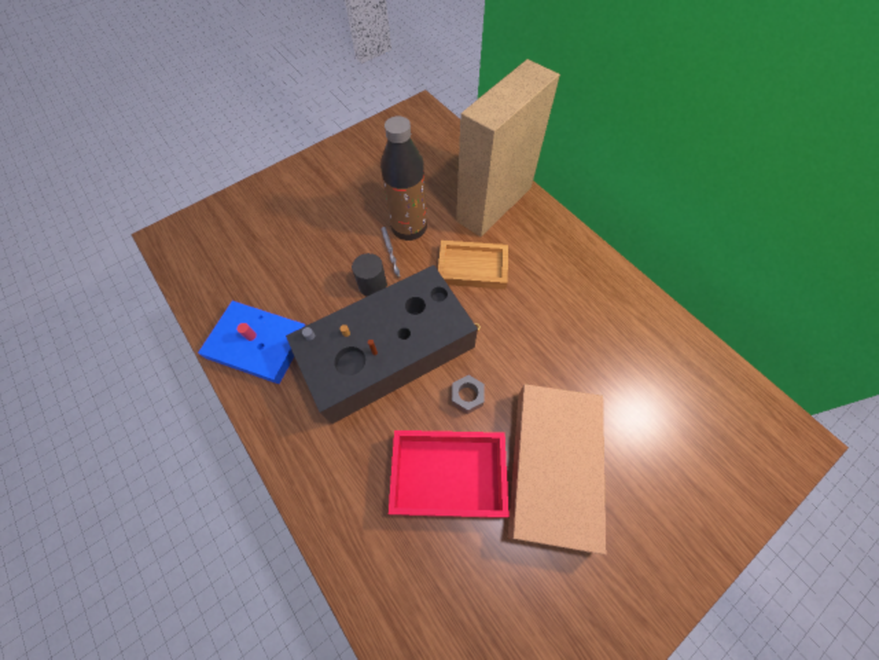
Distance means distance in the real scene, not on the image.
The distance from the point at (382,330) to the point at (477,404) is 5.7 inches.
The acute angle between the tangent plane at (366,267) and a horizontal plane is 0 degrees.
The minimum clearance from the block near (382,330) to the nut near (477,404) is 1.3 inches.
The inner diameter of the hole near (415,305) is 1.0 inches.
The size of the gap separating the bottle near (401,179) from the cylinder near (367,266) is 2.7 inches.
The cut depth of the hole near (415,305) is 1.6 inches.
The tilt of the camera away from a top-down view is 26 degrees.
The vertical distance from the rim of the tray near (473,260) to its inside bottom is 0.4 inches.
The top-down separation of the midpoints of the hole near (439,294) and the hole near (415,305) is 1.3 inches.
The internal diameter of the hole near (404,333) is 0.6 inches.
